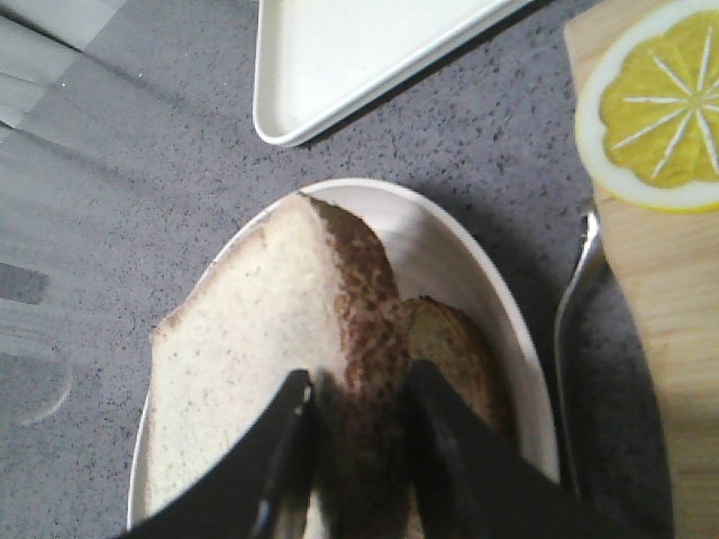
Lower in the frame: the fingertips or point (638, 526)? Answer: point (638, 526)
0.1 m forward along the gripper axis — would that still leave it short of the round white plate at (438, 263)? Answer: no
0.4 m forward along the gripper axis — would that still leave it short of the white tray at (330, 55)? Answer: no
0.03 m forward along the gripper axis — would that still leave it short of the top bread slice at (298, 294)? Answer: no
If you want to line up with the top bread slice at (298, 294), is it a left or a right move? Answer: left
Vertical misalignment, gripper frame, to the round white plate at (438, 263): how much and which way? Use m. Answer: 0.006 up
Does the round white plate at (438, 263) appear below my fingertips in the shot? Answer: no
